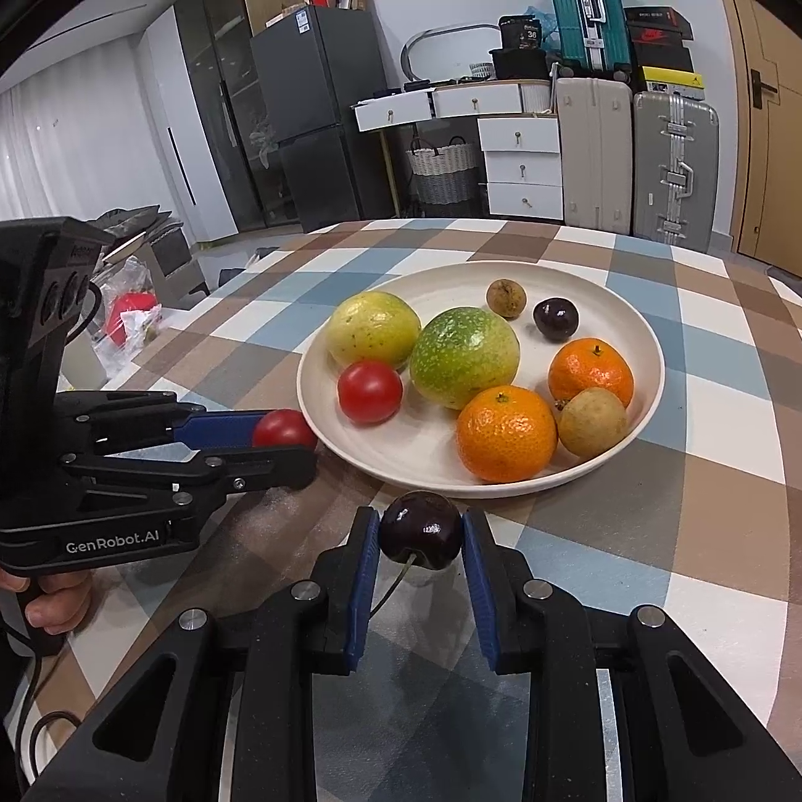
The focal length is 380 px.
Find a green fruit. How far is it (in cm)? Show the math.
Pixel: (467, 352)
Edge pixels: (412, 381), (512, 329)
Span in the image = sqrt((512 - 412)**2 + (381 - 329)**2) = 113 px
Real span ~ 5.8 cm
Depth = focal length * real span / span in the image = 380 * 5.8 / 113 = 19.5 cm
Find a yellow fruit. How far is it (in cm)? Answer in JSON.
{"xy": [594, 419], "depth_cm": 14.6}
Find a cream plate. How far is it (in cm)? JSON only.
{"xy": [413, 449], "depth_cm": 20.5}
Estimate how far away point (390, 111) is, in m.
1.488
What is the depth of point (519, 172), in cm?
151.7
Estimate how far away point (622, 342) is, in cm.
22.1
